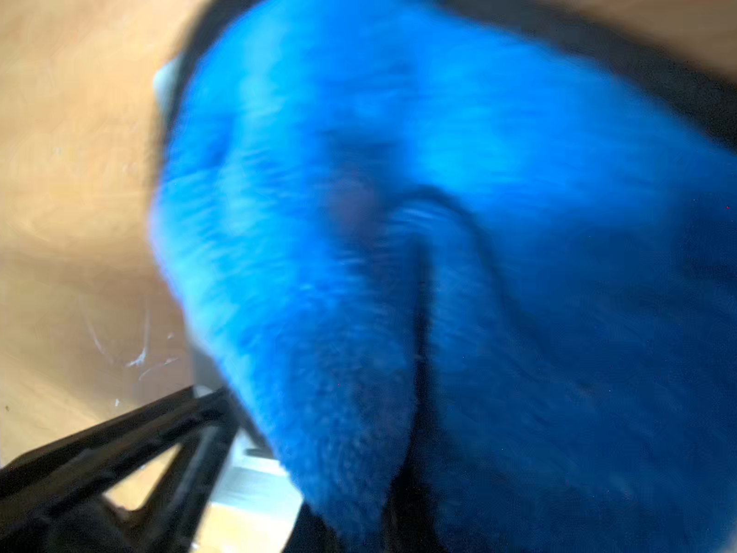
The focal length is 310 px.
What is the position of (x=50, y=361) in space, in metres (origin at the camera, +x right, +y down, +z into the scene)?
(-0.292, 0.073, 0.260)

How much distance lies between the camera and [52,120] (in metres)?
0.231

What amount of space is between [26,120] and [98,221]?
0.495 feet

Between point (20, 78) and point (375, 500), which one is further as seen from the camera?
point (20, 78)

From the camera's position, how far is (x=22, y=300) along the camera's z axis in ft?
0.911

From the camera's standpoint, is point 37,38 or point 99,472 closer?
point 99,472

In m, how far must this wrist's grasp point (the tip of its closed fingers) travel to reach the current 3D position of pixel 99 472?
0.077

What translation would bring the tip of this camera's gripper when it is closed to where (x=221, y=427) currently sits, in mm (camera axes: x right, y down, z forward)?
(-52, 6, 24)

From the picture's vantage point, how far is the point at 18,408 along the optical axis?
1.002 feet

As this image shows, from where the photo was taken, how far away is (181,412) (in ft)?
0.368

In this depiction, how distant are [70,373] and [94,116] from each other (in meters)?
0.198

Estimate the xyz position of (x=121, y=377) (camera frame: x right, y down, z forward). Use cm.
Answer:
(-17.9, 6.8, 20.9)

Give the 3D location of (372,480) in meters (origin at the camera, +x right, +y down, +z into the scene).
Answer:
(0.001, 0.043, 0.071)

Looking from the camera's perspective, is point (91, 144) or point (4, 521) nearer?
point (4, 521)

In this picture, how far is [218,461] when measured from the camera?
0.118 m

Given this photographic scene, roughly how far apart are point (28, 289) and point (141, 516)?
0.311 meters

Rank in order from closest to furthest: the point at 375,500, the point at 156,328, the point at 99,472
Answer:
the point at 375,500, the point at 99,472, the point at 156,328

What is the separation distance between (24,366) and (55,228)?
16.0 cm

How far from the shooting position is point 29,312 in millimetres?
275

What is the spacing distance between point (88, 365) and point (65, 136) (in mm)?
170

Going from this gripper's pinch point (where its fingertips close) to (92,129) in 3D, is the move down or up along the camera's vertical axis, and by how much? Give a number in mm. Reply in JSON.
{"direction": "up", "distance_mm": 149}

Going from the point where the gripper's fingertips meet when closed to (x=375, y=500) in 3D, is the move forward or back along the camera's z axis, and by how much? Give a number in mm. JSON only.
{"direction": "back", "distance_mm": 27}

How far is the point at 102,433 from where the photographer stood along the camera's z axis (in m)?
0.105

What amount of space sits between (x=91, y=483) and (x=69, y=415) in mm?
248

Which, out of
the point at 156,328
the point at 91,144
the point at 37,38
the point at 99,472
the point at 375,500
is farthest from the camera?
the point at 37,38

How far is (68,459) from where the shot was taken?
3.56 inches

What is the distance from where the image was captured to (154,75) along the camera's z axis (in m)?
0.171
